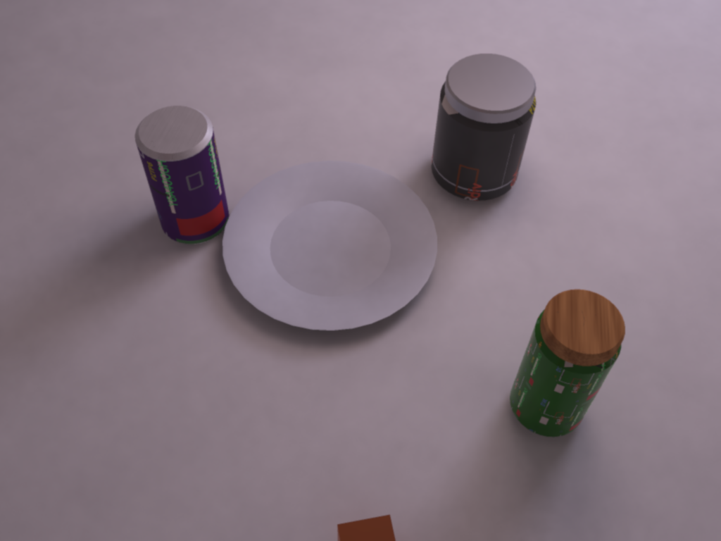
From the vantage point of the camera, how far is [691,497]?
0.61 m

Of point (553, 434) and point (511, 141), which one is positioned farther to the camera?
point (511, 141)

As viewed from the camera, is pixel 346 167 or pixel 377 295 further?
pixel 346 167

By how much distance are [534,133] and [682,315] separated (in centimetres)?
25.4

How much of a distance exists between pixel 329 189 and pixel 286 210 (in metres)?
0.05

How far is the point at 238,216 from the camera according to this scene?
0.75 metres

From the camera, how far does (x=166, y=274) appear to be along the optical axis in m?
0.72

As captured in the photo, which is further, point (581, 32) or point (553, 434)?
point (581, 32)

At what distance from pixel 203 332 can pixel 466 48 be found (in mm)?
474

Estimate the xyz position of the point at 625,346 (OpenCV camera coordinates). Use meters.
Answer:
(0.233, 0.067, 0.685)

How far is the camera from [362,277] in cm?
71.9

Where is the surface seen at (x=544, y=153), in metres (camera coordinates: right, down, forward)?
(0.195, -0.124, 0.822)

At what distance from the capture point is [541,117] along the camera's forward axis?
2.800ft

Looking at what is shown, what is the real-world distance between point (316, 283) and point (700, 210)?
39.2cm

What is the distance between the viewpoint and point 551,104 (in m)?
0.87

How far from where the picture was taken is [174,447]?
0.62m

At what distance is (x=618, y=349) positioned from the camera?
0.55 m

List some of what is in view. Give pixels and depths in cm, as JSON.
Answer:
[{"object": "can", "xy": [184, 173], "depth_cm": 66.1}]
